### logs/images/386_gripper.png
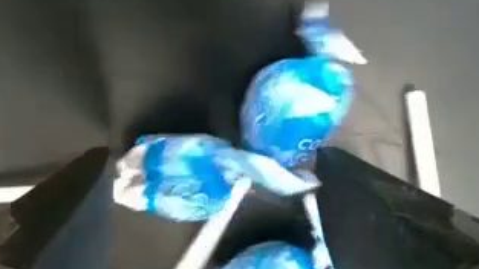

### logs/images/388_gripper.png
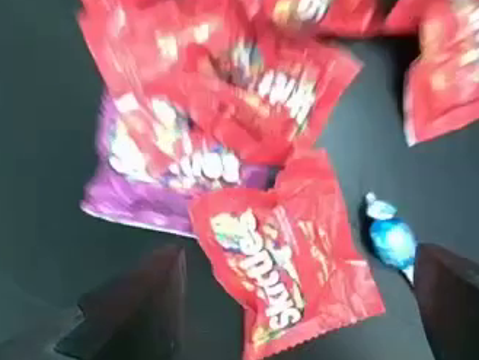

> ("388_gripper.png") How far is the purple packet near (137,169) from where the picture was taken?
From the lens, the purple packet near (137,169) is about 21.3 cm away.
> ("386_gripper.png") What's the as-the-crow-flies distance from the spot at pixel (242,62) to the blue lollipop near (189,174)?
The real-world distance between the spot at pixel (242,62) and the blue lollipop near (189,174) is approximately 2.7 cm.
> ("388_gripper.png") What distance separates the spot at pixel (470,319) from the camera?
From the look of it, the spot at pixel (470,319) is 8.0 cm from the camera.
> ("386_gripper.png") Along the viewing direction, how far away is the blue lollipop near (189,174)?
The blue lollipop near (189,174) appears at a camera distance of 10.3 cm.
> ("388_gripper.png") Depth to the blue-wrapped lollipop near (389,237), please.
From the lens, the blue-wrapped lollipop near (389,237) is about 21.9 cm away.
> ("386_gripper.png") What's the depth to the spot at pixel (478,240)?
From the lens, the spot at pixel (478,240) is about 7.2 cm away.
